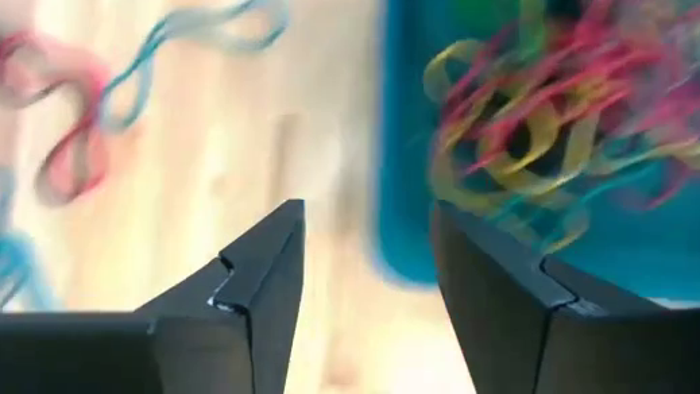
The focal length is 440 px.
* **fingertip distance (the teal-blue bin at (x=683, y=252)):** 0.21 m.
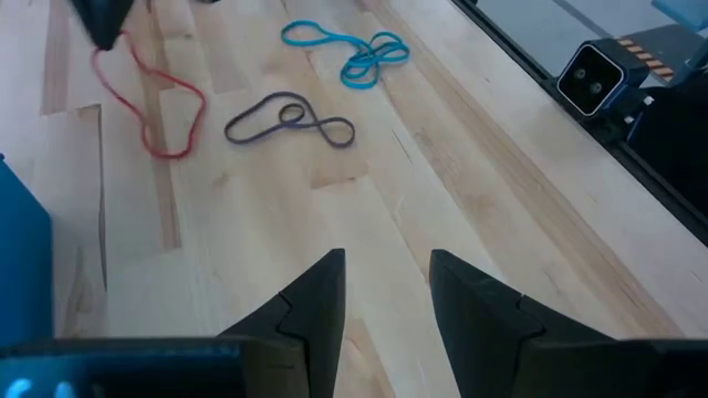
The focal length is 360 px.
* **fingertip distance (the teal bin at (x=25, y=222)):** 0.21 m.
